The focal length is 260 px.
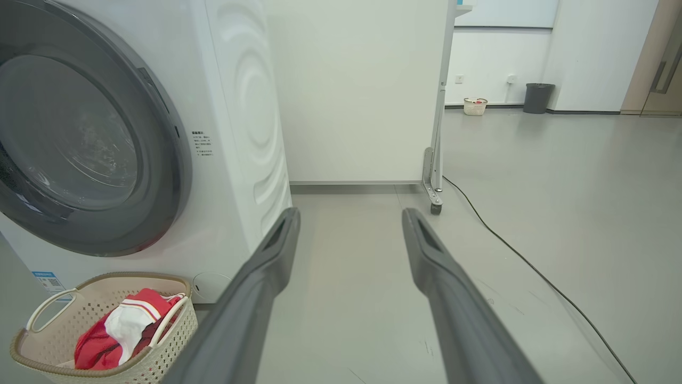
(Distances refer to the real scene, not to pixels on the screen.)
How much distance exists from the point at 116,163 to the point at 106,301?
1.108 ft

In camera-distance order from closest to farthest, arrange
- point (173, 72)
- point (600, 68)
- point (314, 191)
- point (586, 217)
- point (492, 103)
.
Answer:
point (173, 72) → point (586, 217) → point (314, 191) → point (600, 68) → point (492, 103)

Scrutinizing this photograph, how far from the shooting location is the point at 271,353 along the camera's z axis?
55.2 centimetres

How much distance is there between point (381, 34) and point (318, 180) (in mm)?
568

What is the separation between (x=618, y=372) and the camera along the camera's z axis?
444 mm

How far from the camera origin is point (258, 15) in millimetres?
645

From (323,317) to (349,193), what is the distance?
677mm

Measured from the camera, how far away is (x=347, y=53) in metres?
0.881

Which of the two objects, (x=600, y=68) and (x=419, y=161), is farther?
(x=600, y=68)

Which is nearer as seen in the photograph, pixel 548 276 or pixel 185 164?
pixel 185 164

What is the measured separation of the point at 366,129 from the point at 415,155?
220mm

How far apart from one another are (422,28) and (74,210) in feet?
3.444

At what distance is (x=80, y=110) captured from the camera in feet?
1.482

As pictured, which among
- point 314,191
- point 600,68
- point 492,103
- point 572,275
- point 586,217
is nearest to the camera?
point 572,275

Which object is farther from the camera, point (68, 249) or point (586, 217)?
point (586, 217)

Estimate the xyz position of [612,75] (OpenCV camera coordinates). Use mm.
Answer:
(2345, -1185, 2111)

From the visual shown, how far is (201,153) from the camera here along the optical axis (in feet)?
1.504

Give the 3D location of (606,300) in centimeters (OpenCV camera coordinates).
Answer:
(61.1, 20.0, 57.1)

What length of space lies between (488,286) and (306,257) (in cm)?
51.7

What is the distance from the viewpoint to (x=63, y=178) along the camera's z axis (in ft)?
1.697

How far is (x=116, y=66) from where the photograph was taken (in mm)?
367

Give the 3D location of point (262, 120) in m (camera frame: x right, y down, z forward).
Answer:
(-0.204, -0.241, 0.678)

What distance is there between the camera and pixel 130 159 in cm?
48.1
